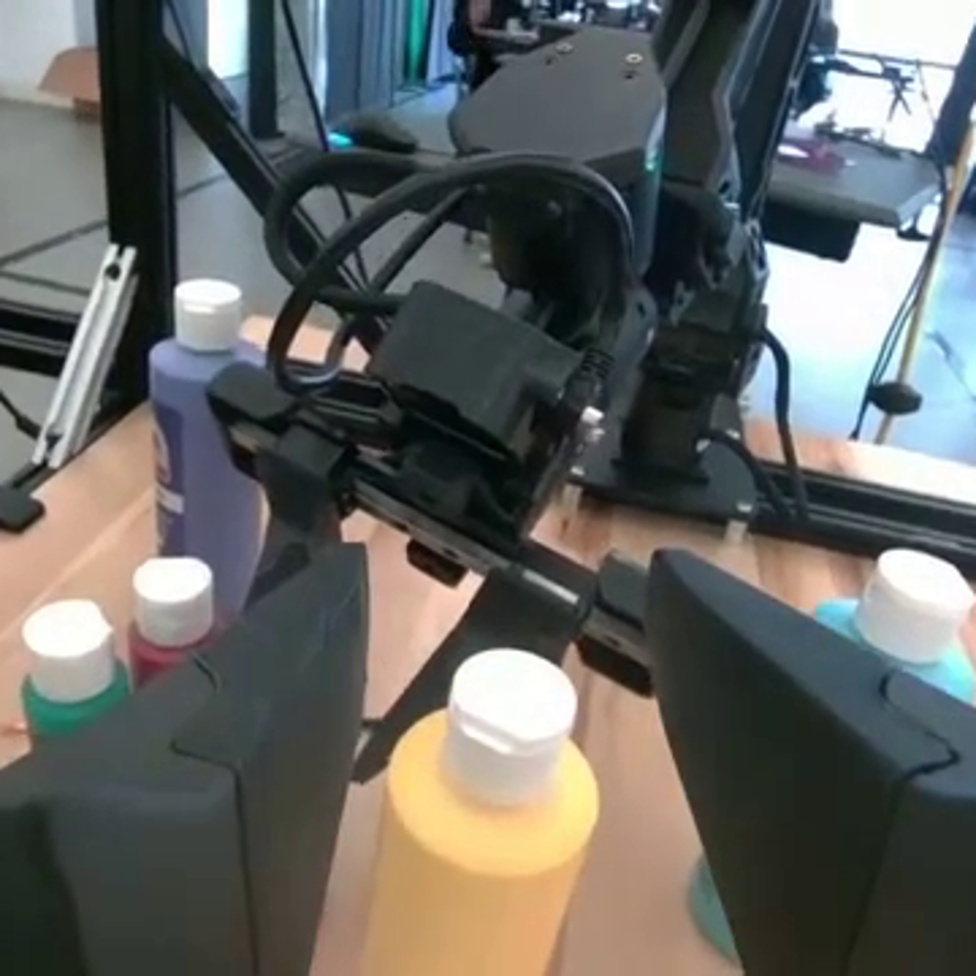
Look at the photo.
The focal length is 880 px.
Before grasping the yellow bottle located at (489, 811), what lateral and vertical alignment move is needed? 0 mm to the left, then 76 mm down
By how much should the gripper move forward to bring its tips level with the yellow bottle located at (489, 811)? 58 mm
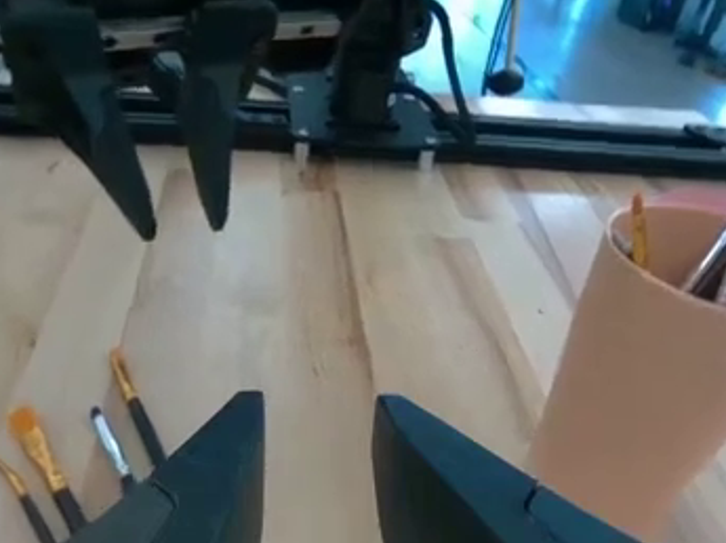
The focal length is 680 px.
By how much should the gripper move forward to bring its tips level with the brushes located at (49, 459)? 173 mm
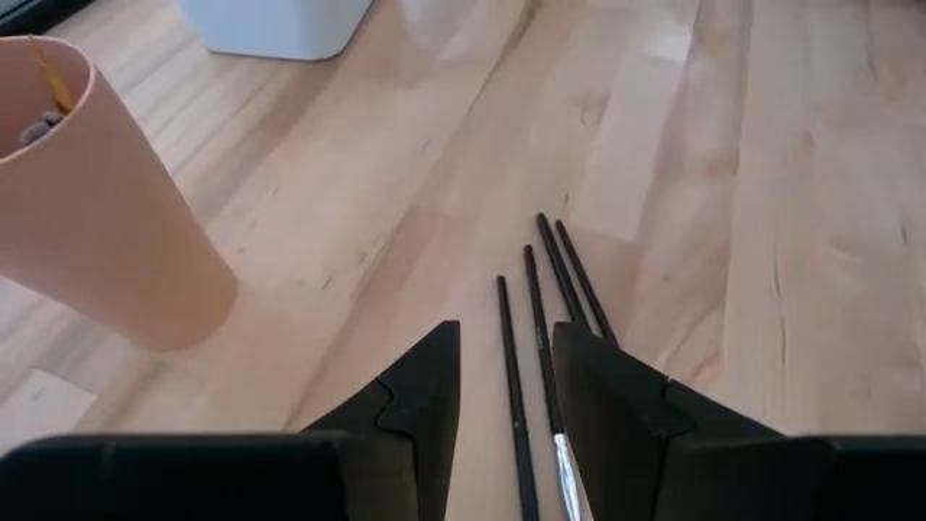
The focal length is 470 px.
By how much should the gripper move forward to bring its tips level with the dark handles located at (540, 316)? 124 mm
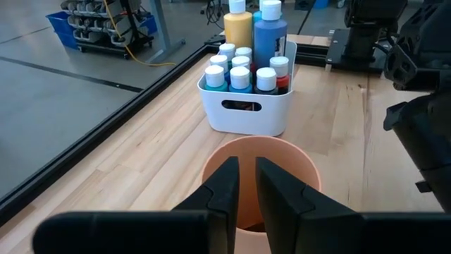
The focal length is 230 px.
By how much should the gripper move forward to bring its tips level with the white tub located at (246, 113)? 221 mm
